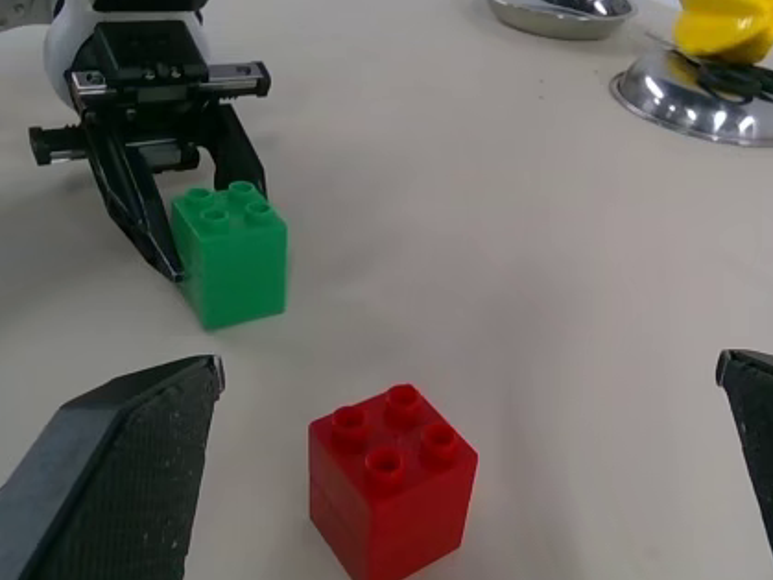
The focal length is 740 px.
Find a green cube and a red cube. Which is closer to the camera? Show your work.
Green cube: pixel (231, 235), depth ~ 25.5 cm
Red cube: pixel (390, 464), depth ~ 18.3 cm
Comparison: 18.3 < 25.5
Closer: red cube
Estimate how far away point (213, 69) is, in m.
0.307
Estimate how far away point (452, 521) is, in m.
0.198
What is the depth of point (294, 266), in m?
0.309
